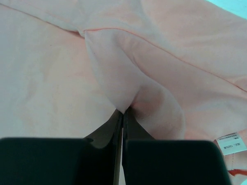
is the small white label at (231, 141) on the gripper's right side yes
